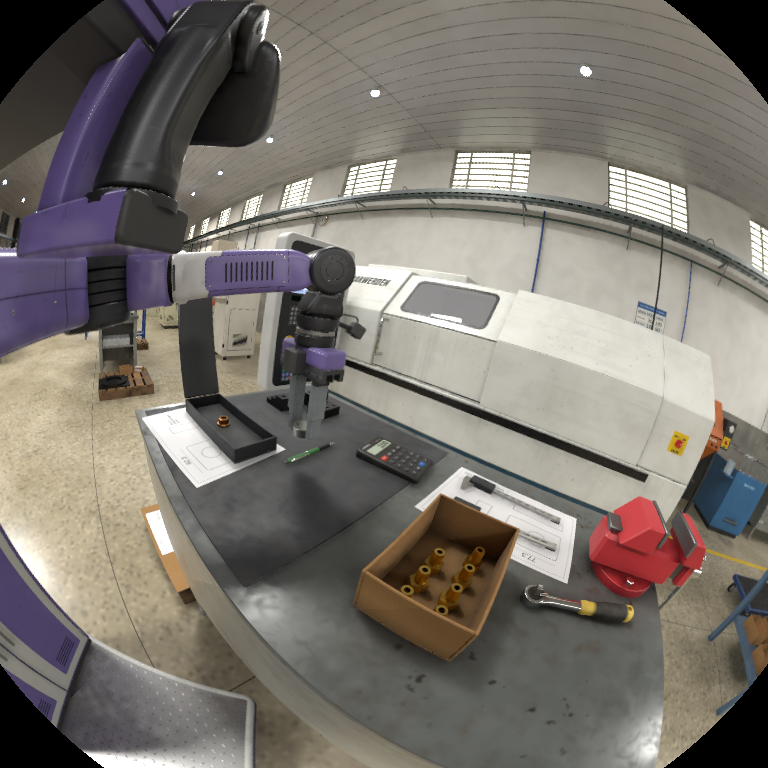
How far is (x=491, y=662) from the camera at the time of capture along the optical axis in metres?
0.190

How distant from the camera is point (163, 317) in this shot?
5.313 m

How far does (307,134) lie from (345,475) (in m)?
5.667

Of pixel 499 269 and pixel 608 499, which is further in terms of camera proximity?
pixel 499 269

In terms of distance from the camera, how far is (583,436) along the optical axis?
1245mm

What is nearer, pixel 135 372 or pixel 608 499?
pixel 608 499

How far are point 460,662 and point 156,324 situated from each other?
8.471 meters

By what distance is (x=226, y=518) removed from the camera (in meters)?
0.332

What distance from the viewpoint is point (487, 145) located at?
10.278 feet

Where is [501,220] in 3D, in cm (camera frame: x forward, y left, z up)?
(332.7, -164.5, 228.9)

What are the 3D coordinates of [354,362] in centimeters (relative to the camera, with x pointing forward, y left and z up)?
(208.8, 21.6, 15.8)

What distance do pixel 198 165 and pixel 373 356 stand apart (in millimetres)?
7222

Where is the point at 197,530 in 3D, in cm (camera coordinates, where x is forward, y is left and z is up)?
(29.5, 25.2, -19.8)

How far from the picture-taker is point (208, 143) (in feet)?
0.365

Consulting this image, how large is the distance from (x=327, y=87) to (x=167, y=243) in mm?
4475

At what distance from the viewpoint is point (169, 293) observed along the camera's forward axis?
27.9 cm

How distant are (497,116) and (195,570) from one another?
4.703 metres

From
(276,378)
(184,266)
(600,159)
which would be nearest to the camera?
(184,266)

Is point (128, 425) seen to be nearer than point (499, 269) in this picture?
Yes

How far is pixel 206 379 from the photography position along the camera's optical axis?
0.624 metres

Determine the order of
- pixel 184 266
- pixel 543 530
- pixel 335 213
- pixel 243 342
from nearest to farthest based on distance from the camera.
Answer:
pixel 184 266
pixel 543 530
pixel 243 342
pixel 335 213

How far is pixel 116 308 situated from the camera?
218 millimetres

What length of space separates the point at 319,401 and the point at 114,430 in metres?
2.467
